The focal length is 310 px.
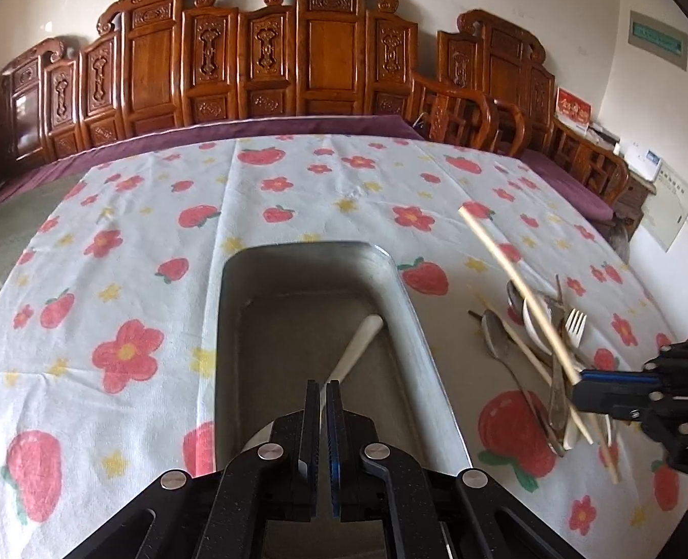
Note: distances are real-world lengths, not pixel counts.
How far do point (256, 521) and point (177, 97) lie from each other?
4.339ft

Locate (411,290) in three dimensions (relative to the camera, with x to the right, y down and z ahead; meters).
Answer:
(0.063, 0.009, 0.285)

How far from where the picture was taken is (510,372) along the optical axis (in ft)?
0.75

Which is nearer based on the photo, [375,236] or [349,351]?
[349,351]

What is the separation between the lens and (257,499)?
5.4cm

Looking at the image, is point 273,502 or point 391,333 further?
point 391,333

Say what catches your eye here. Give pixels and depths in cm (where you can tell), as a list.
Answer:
- light wooden chopstick (517, 282)
- white spoon (357, 348): 22.2 cm
- grey metal tray (431, 373): 16.7 cm

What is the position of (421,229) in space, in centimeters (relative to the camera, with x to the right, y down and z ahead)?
(9.3, -6.0, 36.1)

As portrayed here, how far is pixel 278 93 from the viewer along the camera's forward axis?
1.03 metres

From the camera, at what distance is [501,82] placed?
1110 mm

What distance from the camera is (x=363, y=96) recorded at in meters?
1.09

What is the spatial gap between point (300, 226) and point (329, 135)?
33.7 cm

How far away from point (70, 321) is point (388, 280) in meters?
0.30

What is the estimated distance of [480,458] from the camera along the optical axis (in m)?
0.17

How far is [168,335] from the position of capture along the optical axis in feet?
0.72

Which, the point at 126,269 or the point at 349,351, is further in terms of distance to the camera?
the point at 126,269

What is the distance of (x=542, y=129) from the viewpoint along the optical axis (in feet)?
4.07

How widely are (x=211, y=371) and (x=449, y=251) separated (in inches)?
10.62
